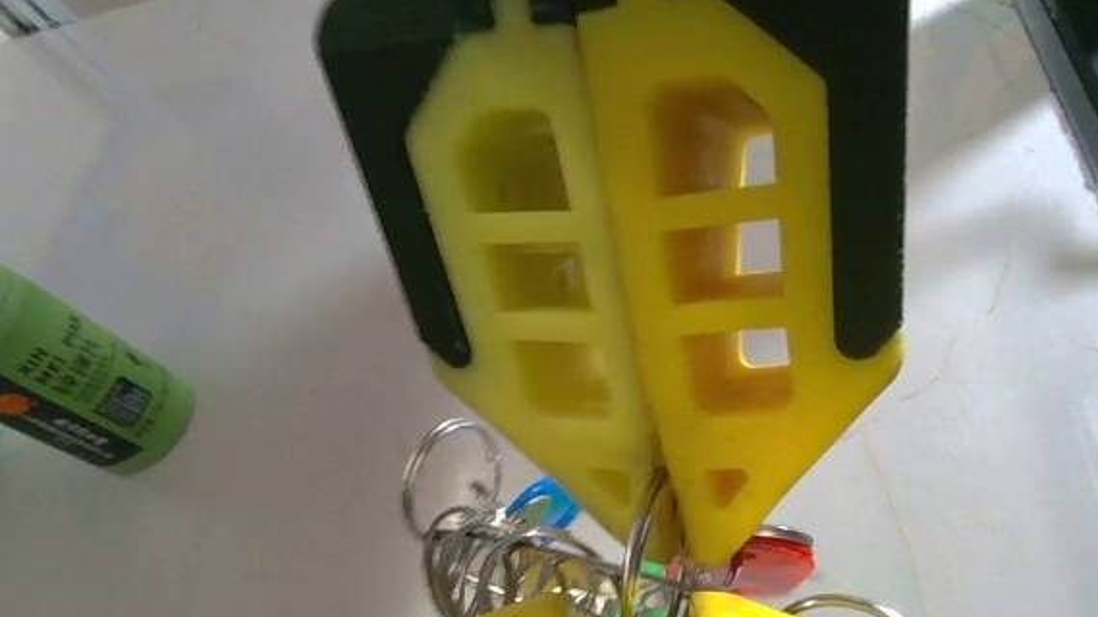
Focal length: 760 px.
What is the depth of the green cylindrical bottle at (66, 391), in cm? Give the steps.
Real size ≈ 4.8 cm
Opposite edges: (38, 439), (105, 328)
Apparent size = √((105 - 38)² + (439 - 328)²) = 130 px
Depth = focal length × real size / apparent size = 760 × 4.8 / 130 = 28.1 cm
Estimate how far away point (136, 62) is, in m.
0.527
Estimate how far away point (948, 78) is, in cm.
31.5
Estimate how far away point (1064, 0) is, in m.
0.311
